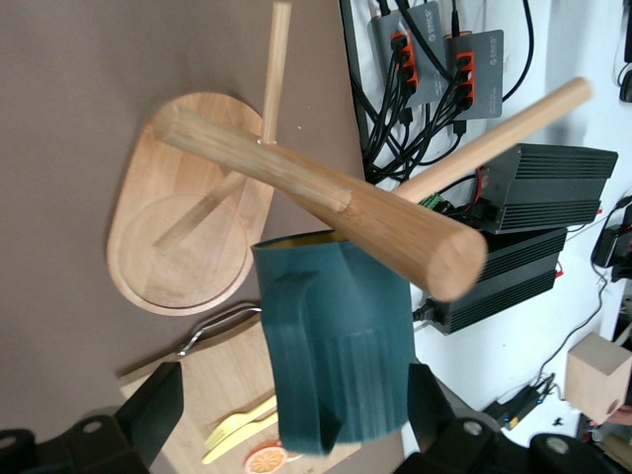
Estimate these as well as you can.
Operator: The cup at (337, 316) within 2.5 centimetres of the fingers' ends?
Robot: no
